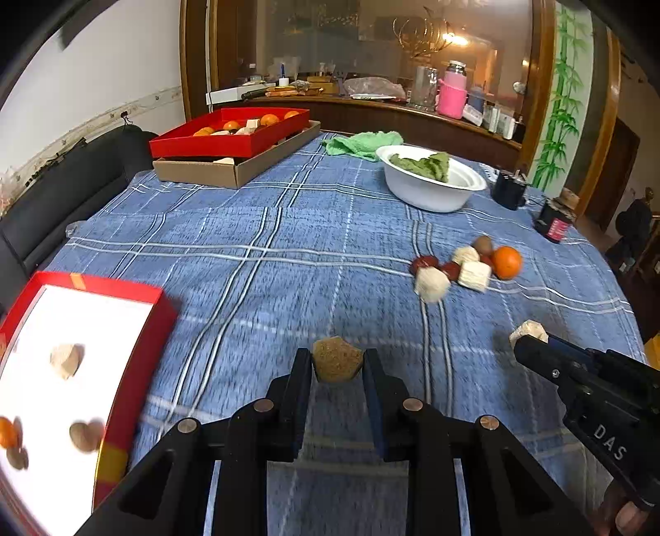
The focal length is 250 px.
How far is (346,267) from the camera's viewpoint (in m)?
0.211

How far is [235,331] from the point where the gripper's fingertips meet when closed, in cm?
7.4

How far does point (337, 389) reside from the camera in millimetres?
141

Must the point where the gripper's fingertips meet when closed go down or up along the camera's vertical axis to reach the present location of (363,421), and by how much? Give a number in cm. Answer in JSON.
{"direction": "down", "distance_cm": 3.8}

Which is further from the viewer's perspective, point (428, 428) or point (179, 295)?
point (179, 295)

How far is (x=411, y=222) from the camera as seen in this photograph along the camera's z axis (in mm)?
260

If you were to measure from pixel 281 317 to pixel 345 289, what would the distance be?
0.054m

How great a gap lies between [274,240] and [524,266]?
10.88 inches

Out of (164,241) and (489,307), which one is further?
(164,241)

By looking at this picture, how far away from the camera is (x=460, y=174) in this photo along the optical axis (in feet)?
0.989

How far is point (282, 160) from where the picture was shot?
388mm

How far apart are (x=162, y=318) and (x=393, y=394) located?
15.6 cm

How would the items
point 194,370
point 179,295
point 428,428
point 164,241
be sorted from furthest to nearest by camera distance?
point 164,241
point 179,295
point 194,370
point 428,428

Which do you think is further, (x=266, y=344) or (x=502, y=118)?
(x=502, y=118)

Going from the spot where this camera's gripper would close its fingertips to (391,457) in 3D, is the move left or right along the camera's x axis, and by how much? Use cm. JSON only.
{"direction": "right", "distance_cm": 1.9}

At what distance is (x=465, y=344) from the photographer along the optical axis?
0.541ft

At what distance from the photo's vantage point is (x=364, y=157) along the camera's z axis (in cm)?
40.5

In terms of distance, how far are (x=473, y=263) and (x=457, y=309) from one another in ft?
0.146

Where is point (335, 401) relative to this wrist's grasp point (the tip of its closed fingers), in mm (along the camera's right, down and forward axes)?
(3, 28, 6)

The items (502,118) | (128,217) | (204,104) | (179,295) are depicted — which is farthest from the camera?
(204,104)

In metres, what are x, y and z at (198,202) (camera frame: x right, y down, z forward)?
(-0.176, -0.119, 0.288)

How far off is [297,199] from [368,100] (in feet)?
1.860

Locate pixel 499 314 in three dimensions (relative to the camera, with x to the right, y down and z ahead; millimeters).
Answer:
(145, 19, 185)

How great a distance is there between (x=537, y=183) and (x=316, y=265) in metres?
0.934

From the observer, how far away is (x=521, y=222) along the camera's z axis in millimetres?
311

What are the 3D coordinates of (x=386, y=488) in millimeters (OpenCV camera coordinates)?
(29, 103, 102)

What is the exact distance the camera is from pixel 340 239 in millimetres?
237
